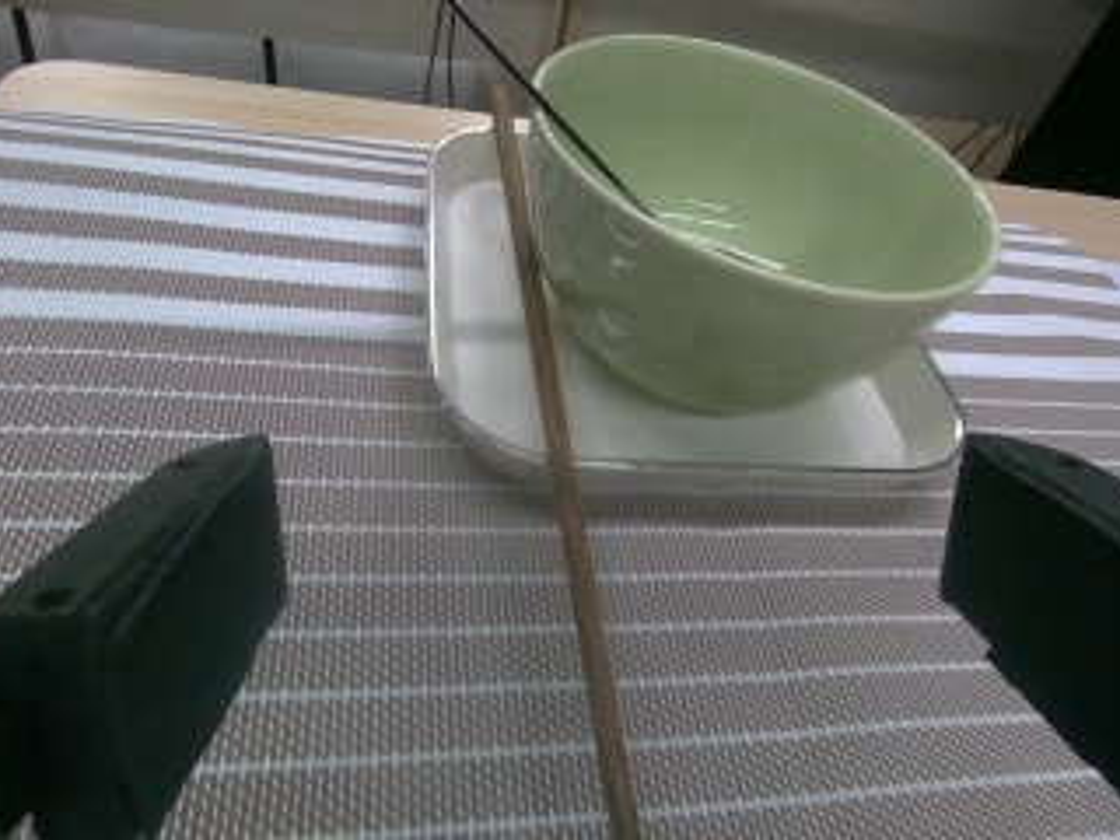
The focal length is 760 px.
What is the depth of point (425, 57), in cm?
126.2
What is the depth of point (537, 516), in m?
0.19
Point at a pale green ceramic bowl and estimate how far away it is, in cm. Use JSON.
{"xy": [771, 166], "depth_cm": 24.1}
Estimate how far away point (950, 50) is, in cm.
151.2
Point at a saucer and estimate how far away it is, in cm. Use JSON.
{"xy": [869, 435], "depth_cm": 22.3}
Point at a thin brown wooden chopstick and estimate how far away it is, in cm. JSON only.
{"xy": [607, 736], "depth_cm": 15.3}
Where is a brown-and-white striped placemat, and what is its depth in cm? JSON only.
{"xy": [110, 292], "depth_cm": 20.8}
